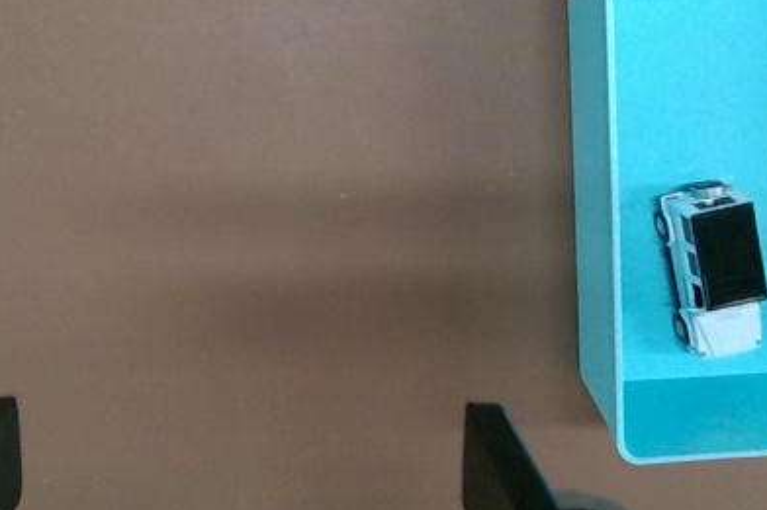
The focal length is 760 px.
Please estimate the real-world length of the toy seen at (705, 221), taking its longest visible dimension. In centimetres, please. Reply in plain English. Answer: At full length, the toy seen at (705, 221) measures close to 12.7 cm.
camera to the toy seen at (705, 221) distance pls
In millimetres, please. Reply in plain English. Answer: Relative to the camera, the toy seen at (705, 221) sits at a depth of 503 mm.
